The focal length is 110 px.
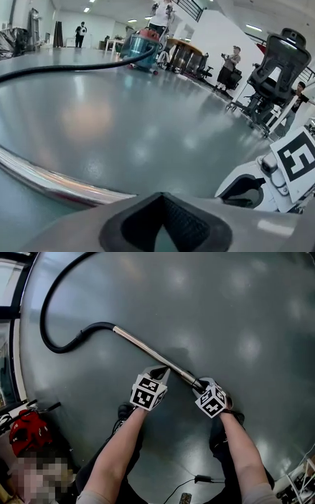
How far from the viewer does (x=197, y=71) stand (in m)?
4.090

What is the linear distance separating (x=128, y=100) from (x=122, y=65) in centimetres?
43.7

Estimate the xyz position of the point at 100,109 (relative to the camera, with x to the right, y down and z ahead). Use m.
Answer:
(-0.171, -0.053, 0.310)

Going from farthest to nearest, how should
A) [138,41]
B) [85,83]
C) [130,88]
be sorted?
[138,41]
[130,88]
[85,83]

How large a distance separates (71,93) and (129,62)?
0.501 meters

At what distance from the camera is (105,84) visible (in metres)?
0.485

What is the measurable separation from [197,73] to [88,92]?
468.6 cm

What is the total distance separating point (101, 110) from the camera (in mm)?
309

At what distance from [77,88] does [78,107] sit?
0.500 ft

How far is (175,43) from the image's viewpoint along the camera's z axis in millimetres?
2410

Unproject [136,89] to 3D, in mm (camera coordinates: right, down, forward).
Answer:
(-106, -189, 547)

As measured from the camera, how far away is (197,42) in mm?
4373

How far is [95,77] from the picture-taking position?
0.522 m

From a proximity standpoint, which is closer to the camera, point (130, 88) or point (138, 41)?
point (130, 88)

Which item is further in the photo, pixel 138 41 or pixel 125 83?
pixel 138 41

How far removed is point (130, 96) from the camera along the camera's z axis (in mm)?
450

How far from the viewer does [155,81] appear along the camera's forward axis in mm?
848

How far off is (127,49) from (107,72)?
0.732 meters

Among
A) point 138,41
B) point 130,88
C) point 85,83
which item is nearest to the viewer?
point 85,83

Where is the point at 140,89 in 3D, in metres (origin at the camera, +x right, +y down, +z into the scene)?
(-0.088, -0.196, 0.570)

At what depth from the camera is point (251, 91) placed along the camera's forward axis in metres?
3.311

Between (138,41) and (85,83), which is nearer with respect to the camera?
(85,83)

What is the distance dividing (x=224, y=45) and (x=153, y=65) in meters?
4.680
